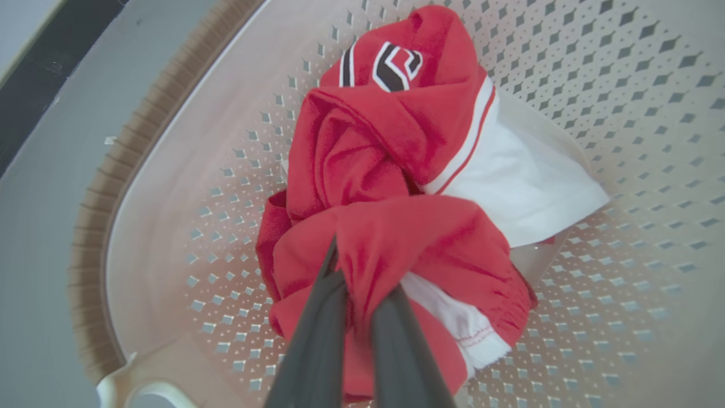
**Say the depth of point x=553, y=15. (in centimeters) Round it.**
14 cm

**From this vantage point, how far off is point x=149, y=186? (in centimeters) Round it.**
13 cm

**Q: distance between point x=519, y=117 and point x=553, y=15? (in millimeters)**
68 mm

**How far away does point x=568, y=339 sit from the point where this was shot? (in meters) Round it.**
0.14 m

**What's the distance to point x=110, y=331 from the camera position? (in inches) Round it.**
5 in

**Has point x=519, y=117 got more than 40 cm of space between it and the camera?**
no

